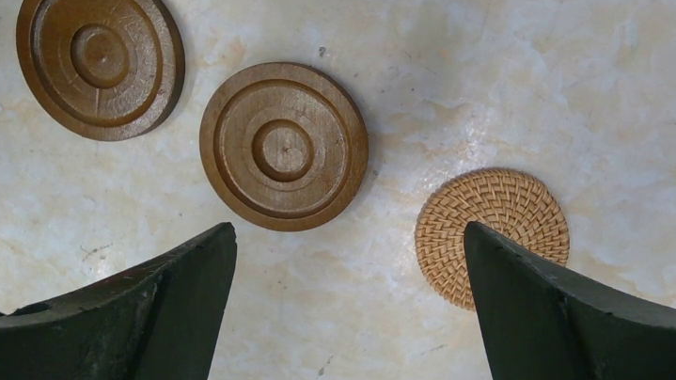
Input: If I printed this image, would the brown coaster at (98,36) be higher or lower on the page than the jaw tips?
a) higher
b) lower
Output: a
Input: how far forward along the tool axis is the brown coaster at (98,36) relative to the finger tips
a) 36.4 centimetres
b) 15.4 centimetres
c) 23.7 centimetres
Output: b
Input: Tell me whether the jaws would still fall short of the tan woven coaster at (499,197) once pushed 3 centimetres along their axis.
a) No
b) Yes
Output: b
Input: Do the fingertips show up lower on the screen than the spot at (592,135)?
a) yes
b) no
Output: a
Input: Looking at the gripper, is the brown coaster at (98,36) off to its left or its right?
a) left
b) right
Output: a
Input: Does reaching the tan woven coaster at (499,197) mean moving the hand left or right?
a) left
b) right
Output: b
